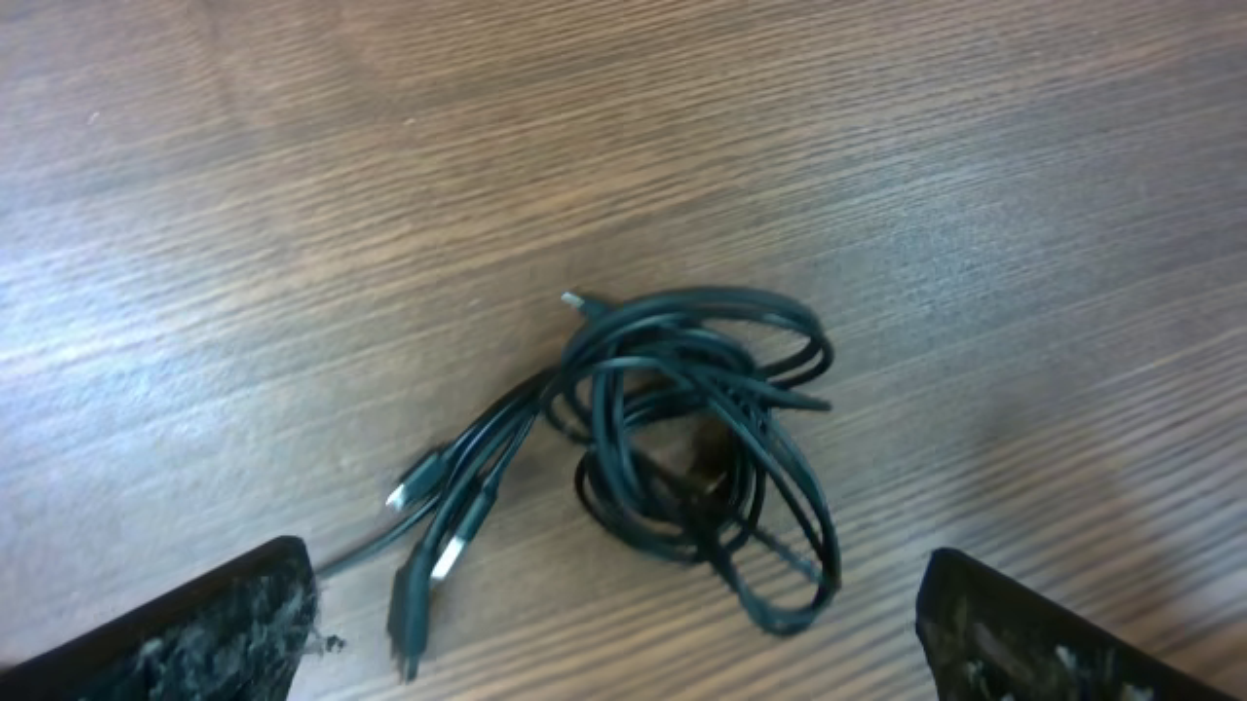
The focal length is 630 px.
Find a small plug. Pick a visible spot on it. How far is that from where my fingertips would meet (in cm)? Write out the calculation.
Where the fingertips would meet: pixel (618, 576), depth ≈ 9.5 cm
Small plug: pixel (417, 483), depth ≈ 20.1 cm
Forward = object depth − fingertip depth = 20.1 − 9.5 = 10.6 cm
Right of the fingertips ≈ -6.5 cm
Down from the fingertips ≈ 0.8 cm
Total distance = √(forward² + right² + down²) = √(10.6² + (-6.5)² + 0.8²) = 12.5 cm
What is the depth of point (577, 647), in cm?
22.0
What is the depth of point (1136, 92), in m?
0.257
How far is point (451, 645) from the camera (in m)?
0.211
